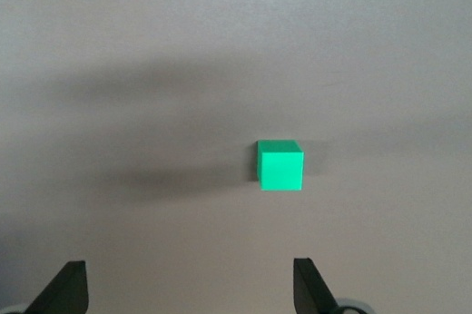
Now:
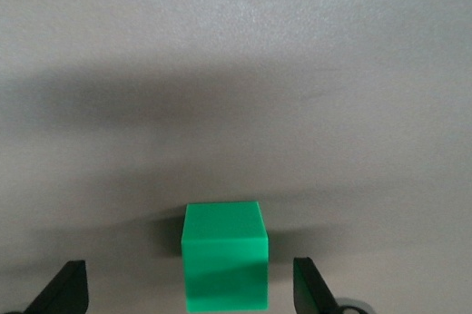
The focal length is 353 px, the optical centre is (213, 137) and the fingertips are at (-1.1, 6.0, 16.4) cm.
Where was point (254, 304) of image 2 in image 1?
[295, 186]
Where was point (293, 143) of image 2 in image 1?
[312, 109]
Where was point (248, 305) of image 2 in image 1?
[291, 186]
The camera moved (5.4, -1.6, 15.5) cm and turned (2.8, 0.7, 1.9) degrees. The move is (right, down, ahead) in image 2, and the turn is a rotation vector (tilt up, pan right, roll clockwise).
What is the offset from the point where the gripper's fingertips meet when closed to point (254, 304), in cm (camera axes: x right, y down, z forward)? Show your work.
Match in image 1: (295, 186)
Lens distortion: small
Without the rotation = (295, 186) rotated by (-2.8, -0.7, -1.9) degrees = (293, 201)
Shift in y = 201 − 304 = -103 px
Pixels from centre = 201 − 137 = 64 px
Depth = (focal length × move down − pixels from centre × move ahead) / shift = (353 × (-1.6) − 64 × 15.5) / (-103) = (-564.8 − 992) / (-103) = -1556.8 / (-103) = 15.1 cm
Right of the camera = (x − centre x) × depth / focal length = (254 − 213) × 15.1 / 353 = 1.8 cm
Down from the camera = (y − centre y) × depth / focal length = (304 − 137) × 15.1 / 353 = 7.1 cm
From the fingertips = (right, down, depth) − fingertips = (1.8, 7.1, 15.1) − (-1.1, 6.0, 16.4) = (2.9, 1.1, -1.3) cm
If I closed now, would that point be between the fingertips? maybe
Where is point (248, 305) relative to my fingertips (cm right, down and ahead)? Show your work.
Match in image 1: (291, 186)
Lens distortion: small
Without the rotation = (291, 186) rotated by (-2.8, -0.7, -1.9) degrees = (289, 201)
Shift in y = 201 − 305 = -104 px
Pixels from centre = 201 − 137 = 64 px
Depth = (focal length × move down − pixels from centre × move ahead) / shift = (353 × (-1.6) − 64 × 15.5) / (-104) = (-564.8 − 992) / (-104) = -1556.8 / (-104) = 15.0 cm
Right of the camera = (x − centre x) × depth / focal length = (248 − 213) × 15.0 / 353 = 1.5 cm
Down from the camera = (y − centre y) × depth / focal length = (305 − 137) × 15.0 / 353 = 7.1 cm
From the fingertips = (right, down, depth) − fingertips = (1.5, 7.1, 15.0) − (-1.1, 6.0, 16.4) = (2.6, 1.1, -1.4) cm
If I closed now, would that point be between the fingertips? maybe
